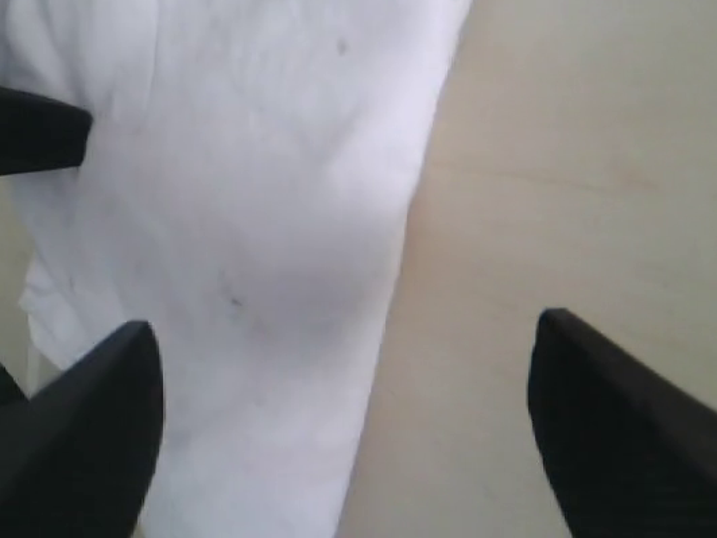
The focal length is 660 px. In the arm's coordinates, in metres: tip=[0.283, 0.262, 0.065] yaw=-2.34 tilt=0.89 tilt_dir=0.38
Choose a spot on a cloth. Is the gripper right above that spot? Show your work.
Cloth: at (254, 42)
Where the gripper would land: (549, 319)
Gap right in the image ≈ -0.078 m
Gap up in the image ≈ 0.073 m
Image right, in the arm's axes = (cos(yaw), sin(yaw)) = (cos(-2.34), sin(-2.34)) = (-0.696, -0.718)
Image up, in the arm's axes = (-sin(yaw), cos(yaw)) = (0.718, -0.696)
Move = gap right × image right + gap up × image up = -0.078 × (-0.696, -0.718) + 0.073 × (0.718, -0.696) = (0.107, 0.005) m
New position = tip + move = (0.283, 0.262) + (0.107, 0.005) = (0.390, 0.267) m
Distance to move = √(0.107² + 0.005²) = 0.107 m
Lined up (within 0.02 m)? 0.107 ≥ 0.02, so no
